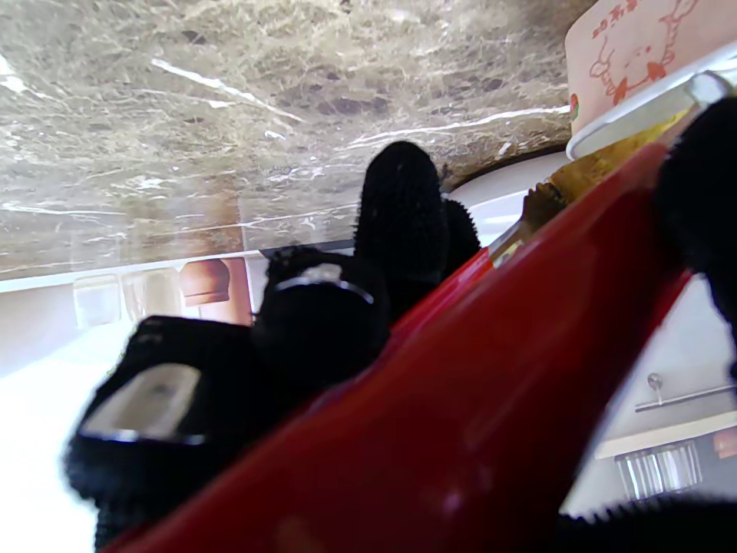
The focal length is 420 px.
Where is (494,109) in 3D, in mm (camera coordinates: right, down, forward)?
(81, -107, 263)

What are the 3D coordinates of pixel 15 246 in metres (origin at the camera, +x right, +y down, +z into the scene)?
(-0.346, -0.030, 0.432)

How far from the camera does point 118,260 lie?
57.5 cm

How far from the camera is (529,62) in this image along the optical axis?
21.3 centimetres

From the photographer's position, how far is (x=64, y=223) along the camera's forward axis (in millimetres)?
383

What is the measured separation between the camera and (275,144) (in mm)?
270

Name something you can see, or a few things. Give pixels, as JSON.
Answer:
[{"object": "red handle", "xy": [469, 399]}]

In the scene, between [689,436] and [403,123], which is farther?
[689,436]

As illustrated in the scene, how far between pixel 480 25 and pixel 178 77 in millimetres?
134

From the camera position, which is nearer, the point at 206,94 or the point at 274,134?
the point at 206,94

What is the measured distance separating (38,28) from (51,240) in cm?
34.7

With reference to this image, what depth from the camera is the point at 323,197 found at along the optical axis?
40.7 centimetres

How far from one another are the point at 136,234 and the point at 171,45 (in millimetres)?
337

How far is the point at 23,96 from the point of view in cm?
18.8

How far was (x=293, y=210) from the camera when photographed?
439mm

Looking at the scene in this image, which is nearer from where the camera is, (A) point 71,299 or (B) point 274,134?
(B) point 274,134

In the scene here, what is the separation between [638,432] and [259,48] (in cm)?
91.2

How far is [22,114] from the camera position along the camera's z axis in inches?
7.92
